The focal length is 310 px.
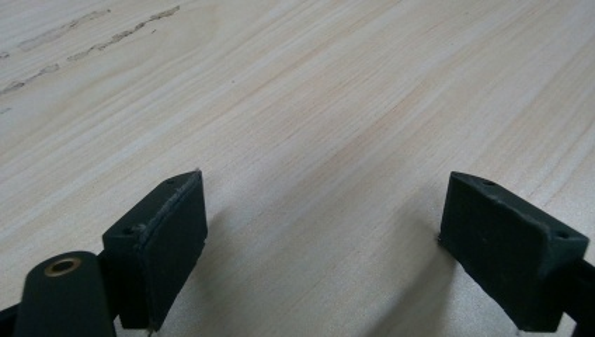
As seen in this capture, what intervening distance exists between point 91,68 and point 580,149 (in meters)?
0.220

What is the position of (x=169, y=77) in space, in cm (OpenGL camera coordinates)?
(-6.0, 4.3, -14.3)

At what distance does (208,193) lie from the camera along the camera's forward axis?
116 millimetres

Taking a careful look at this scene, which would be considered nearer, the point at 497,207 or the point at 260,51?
the point at 497,207

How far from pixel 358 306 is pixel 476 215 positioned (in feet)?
0.151

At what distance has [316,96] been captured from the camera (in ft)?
0.451

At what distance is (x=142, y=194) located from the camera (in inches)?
4.52

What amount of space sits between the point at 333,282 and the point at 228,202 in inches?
1.86

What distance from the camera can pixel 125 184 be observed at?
0.117 m

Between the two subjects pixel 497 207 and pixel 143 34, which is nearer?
pixel 497 207

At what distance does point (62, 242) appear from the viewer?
0.107 m

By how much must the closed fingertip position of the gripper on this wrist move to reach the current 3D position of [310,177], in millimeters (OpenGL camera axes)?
(-4, 4, -5)

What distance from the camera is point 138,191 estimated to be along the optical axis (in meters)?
0.116

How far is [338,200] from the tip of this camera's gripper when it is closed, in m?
0.007

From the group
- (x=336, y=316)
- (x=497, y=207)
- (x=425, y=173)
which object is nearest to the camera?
(x=497, y=207)

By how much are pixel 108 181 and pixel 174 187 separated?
55mm

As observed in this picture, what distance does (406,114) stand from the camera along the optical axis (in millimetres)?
132

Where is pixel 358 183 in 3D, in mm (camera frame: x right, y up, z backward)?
(23, -6, -117)

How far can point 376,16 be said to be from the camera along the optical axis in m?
0.164

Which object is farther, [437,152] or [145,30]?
[145,30]

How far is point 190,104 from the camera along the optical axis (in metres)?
0.135

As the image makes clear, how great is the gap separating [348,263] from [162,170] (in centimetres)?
7.9

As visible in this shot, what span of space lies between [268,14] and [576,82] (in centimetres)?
15.3

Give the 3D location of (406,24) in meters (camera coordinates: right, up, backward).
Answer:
(0.057, 0.076, -0.160)

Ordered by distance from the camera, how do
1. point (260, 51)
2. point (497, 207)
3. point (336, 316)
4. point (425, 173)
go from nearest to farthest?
point (497, 207) → point (336, 316) → point (425, 173) → point (260, 51)

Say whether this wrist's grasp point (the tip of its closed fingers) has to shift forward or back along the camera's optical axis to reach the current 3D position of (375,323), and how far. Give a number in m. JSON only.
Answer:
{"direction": "back", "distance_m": 0.019}

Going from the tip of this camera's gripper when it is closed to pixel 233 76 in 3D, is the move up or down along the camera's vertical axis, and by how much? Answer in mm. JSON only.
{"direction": "up", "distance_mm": 51}
